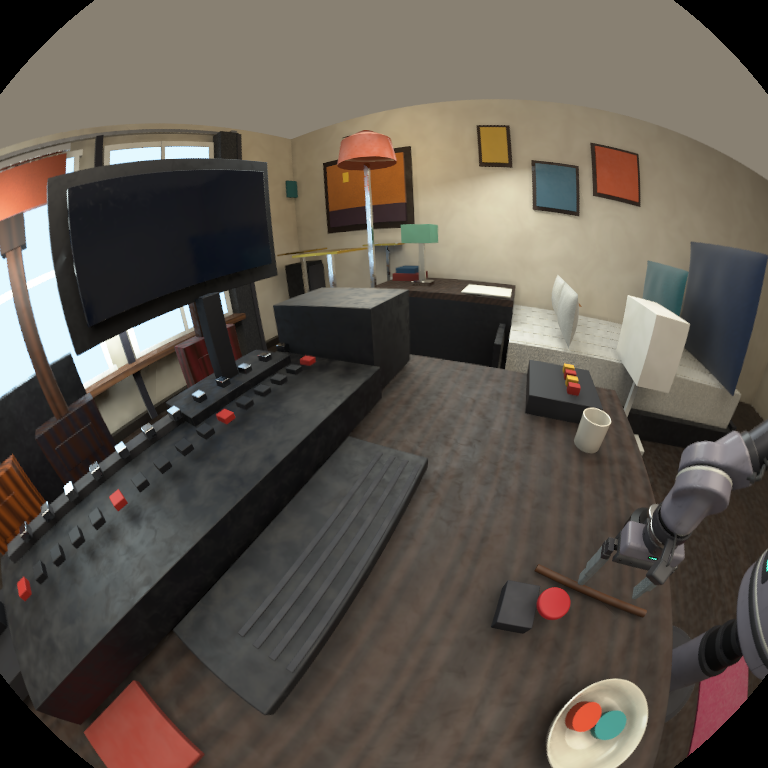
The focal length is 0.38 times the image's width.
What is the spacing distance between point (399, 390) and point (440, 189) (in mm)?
2718

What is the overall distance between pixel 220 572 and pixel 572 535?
692 millimetres

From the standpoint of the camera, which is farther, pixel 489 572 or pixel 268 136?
pixel 268 136

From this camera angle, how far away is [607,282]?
89.06 inches

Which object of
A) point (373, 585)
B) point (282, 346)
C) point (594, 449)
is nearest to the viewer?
point (373, 585)

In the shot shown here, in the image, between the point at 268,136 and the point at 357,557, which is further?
the point at 268,136

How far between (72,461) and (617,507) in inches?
63.52

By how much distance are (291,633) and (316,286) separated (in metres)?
3.823

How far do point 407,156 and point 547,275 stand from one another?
201.1cm

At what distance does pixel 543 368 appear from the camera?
94.9cm

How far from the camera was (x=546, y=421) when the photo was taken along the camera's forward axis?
2.599ft

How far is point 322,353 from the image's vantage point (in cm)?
95.5

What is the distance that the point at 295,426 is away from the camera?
24.81 inches

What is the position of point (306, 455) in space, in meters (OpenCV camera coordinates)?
(-0.170, 0.157, 0.608)

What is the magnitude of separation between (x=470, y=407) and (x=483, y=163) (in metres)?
2.811

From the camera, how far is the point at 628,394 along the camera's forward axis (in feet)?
5.204

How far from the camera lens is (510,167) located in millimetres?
2167

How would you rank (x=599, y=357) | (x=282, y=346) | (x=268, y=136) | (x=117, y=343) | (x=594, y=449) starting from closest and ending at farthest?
(x=594, y=449), (x=282, y=346), (x=599, y=357), (x=117, y=343), (x=268, y=136)

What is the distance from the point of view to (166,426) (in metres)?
0.600

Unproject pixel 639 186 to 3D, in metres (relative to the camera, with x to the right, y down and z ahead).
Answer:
(2.545, -1.967, 1.581)

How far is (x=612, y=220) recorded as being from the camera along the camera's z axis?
1937 millimetres

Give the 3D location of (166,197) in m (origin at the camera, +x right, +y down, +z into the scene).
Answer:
(-0.543, -0.466, 0.471)

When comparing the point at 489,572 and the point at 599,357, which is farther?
the point at 599,357
